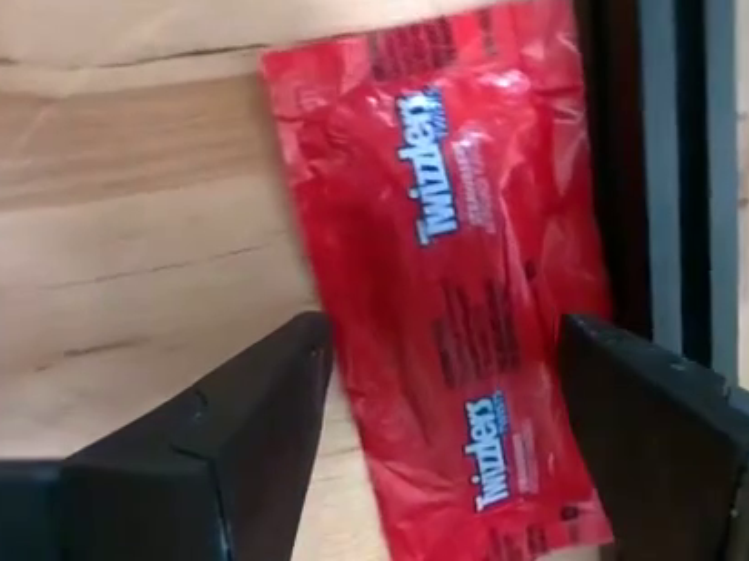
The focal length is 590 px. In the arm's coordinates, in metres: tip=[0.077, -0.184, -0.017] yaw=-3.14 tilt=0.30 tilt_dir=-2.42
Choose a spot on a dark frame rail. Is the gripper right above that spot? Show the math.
Dark frame rail: pixel (688, 124)
Where the gripper would land: (449, 334)
Error right in the picture ≈ 0.036 m
Error up in the picture ≈ 0.038 m
Picture right, in the arm's axes = (cos(yaw), sin(yaw)) = (cos(-3.14), sin(-3.14)) = (-1.000, -0.002)
Picture up, in the arm's axes = (-sin(yaw), cos(yaw)) = (0.002, -1.000)
Move = error right · picture right + error up · picture up = 0.036 · (-1.000, -0.002) + 0.038 · (0.002, -1.000) = (-0.036, -0.038) m
Target = tip + move = (0.077, -0.184) + (-0.036, -0.038) = (0.041, -0.222) m
Distance to move = √((-0.036)² + (-0.038)²) = 0.052 m
Lined up (within 0.02 m)? 0.052 ≥ 0.02, so no
